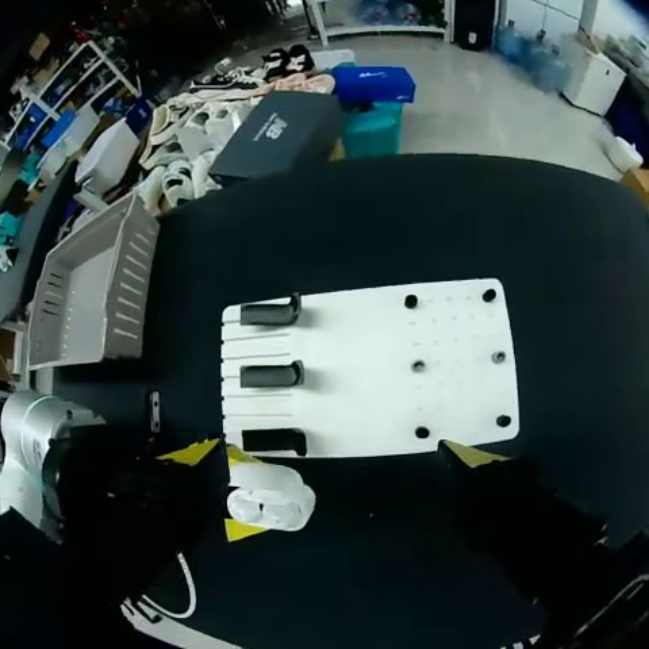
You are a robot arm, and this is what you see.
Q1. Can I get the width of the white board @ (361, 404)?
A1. About 15.9cm.

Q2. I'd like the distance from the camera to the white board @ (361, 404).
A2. About 25.7cm.

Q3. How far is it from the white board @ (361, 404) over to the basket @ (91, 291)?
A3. About 52.1cm.

